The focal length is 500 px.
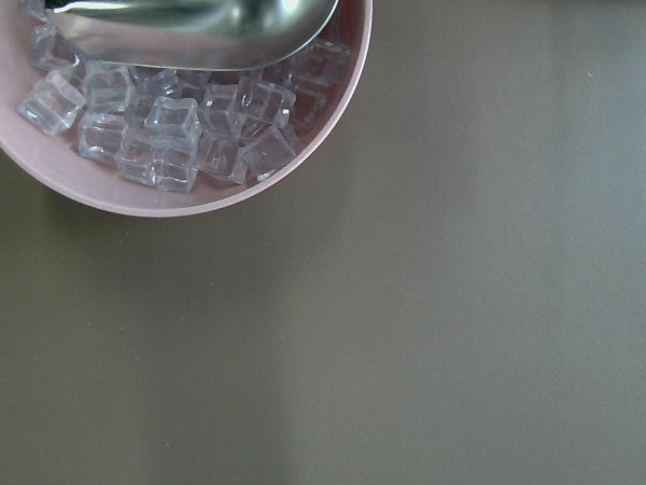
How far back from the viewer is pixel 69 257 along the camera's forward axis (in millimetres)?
328

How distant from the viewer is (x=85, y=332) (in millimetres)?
327

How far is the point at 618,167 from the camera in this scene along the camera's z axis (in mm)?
326

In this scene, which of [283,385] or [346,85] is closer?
[346,85]

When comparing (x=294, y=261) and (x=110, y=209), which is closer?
(x=110, y=209)

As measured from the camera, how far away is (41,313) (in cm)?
32.8

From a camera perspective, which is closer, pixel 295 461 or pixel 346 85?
pixel 346 85

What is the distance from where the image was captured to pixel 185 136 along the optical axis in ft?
0.88

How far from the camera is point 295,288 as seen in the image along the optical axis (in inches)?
12.87

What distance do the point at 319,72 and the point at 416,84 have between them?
0.289 ft

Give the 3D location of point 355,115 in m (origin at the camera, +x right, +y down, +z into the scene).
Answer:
(0.022, -0.084, 0.327)

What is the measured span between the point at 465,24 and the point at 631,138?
0.437ft

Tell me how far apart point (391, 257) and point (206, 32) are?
17.3 centimetres

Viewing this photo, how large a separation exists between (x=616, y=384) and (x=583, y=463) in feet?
0.19

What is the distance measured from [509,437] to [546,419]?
27mm

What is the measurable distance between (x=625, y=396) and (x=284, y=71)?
29.7 centimetres

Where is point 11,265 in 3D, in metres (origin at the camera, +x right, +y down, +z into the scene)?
(-0.204, 0.015, 0.328)

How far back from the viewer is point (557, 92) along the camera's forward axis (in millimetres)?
327

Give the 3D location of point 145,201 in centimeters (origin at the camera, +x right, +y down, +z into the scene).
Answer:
(-9.2, -2.2, 26.0)

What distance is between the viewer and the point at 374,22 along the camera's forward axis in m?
0.33

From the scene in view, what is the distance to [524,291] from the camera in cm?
32.6
